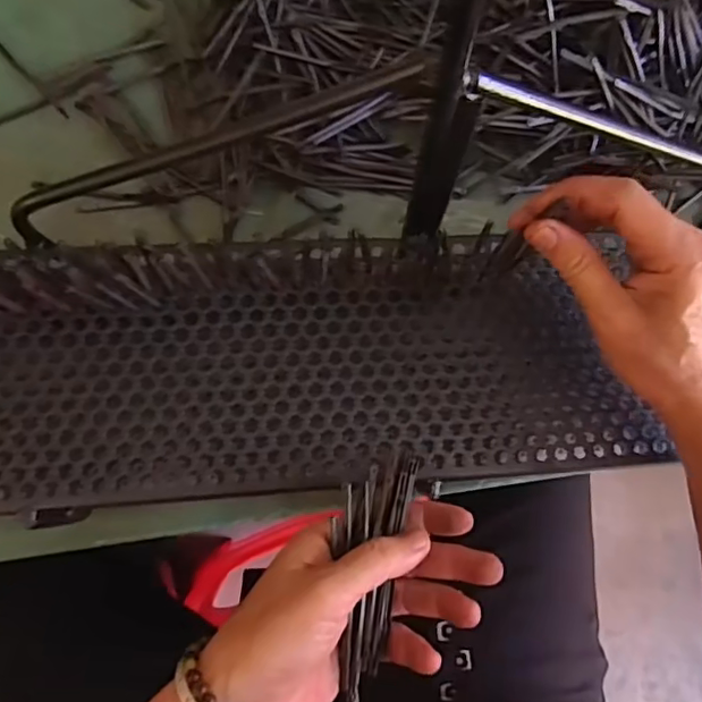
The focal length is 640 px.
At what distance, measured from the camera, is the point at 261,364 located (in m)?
0.36

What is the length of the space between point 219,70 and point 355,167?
0.11 m

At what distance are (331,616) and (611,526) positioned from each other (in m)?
0.86

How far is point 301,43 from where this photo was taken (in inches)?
17.86

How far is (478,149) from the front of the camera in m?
0.47

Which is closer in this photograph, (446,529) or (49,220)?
(446,529)

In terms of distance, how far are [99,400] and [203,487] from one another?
73 mm

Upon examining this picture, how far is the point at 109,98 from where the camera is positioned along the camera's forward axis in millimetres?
475

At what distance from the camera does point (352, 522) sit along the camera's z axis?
31.0cm

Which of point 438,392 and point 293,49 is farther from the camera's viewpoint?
point 293,49

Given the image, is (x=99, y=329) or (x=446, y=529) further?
(x=99, y=329)

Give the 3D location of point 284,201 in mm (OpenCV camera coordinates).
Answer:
(-44, -103, 463)

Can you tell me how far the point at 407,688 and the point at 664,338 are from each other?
0.31 meters

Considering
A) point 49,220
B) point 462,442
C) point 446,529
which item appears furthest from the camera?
point 49,220

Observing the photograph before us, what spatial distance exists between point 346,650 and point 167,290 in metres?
0.21

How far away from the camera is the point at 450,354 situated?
35.8cm

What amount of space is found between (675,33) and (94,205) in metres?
0.41

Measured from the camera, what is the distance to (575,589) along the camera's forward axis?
0.49 meters

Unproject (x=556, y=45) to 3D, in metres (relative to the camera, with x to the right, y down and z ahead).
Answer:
(0.140, -0.204, 0.427)

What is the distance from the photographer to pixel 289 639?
26.8 cm

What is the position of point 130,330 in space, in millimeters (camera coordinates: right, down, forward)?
(-117, -10, 366)

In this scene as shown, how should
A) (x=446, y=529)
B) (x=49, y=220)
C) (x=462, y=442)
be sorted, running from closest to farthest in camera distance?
1. (x=446, y=529)
2. (x=462, y=442)
3. (x=49, y=220)

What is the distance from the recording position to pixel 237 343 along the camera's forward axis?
36.2 centimetres
